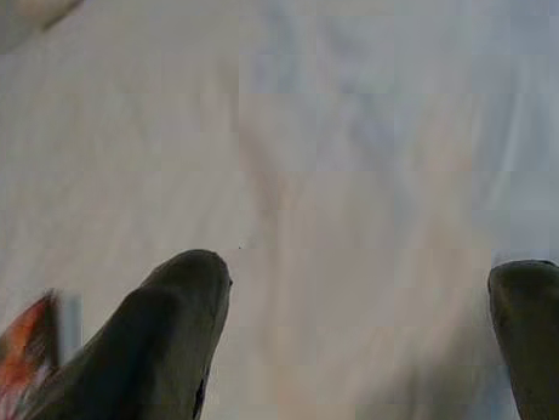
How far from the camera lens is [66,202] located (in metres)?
0.57

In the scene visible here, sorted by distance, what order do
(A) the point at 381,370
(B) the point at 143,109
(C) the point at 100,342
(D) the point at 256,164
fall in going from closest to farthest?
(C) the point at 100,342 → (A) the point at 381,370 → (D) the point at 256,164 → (B) the point at 143,109

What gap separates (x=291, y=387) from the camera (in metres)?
0.25

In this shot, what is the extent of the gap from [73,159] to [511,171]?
0.54m

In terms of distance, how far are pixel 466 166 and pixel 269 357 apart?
0.14 meters

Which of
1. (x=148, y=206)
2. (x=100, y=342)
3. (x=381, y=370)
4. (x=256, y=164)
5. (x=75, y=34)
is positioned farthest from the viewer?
(x=75, y=34)

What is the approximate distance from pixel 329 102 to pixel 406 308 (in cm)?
17.0

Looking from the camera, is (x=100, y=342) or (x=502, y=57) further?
(x=502, y=57)

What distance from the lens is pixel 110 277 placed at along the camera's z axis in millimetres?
417

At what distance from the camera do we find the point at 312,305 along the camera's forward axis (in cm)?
26.5

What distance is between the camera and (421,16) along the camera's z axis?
0.33 metres

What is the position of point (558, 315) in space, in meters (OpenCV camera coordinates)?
(0.044, 0.016, 0.073)

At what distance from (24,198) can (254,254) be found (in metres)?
0.48

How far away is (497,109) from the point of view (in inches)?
9.73

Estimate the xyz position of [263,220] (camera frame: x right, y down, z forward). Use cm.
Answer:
(-1.0, 0.7, 32.6)

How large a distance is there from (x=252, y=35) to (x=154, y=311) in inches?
17.51

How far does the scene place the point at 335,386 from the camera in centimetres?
23.3

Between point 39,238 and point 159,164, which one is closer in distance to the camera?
point 159,164

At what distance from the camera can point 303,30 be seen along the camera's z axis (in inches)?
16.64

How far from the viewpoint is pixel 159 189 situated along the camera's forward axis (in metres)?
0.44

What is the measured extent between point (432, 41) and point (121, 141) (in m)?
0.37

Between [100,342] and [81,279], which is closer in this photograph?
[100,342]

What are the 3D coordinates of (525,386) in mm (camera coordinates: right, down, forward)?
(43, 31, 82)
